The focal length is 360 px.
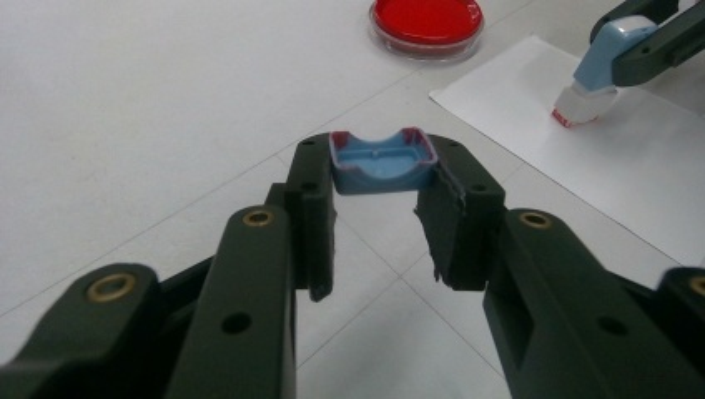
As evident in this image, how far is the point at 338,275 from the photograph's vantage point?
155mm

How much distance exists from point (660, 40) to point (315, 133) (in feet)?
0.55

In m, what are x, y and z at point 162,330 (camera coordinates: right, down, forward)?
(-0.034, 0.023, 0.064)

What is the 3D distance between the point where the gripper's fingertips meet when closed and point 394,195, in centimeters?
7.3

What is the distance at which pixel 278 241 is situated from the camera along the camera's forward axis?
7.1cm

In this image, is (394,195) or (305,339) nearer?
(305,339)

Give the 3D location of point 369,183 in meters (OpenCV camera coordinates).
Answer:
(0.005, -0.004, 0.098)

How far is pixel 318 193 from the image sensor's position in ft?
0.27

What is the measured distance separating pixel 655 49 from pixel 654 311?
15.3 centimetres

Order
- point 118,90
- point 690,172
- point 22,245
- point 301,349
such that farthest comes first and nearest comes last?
point 118,90, point 690,172, point 22,245, point 301,349

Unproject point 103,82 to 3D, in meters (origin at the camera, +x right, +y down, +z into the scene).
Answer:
(-0.157, -0.074, 0.226)

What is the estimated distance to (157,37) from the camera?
25.5 cm

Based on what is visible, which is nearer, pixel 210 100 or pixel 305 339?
pixel 305 339

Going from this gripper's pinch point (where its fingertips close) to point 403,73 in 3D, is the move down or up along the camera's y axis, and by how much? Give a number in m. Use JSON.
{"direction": "up", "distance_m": 0.077}

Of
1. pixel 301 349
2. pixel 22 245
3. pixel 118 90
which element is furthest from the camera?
pixel 118 90

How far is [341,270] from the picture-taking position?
156 mm

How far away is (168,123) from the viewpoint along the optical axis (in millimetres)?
206

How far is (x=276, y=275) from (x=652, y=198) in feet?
0.66

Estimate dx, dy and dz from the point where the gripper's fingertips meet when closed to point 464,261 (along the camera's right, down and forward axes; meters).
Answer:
(0.023, 0.020, -0.019)

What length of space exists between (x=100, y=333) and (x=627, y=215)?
0.21 metres

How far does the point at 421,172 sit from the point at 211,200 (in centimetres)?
11.6

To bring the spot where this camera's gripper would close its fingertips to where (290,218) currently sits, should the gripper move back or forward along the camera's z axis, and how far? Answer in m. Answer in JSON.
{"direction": "back", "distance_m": 0.028}

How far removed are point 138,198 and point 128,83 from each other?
0.10 meters

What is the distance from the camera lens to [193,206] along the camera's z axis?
17.4cm

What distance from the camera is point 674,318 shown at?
0.06 m

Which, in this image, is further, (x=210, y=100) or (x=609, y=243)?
(x=210, y=100)

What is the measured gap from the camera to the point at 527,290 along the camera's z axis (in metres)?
0.07
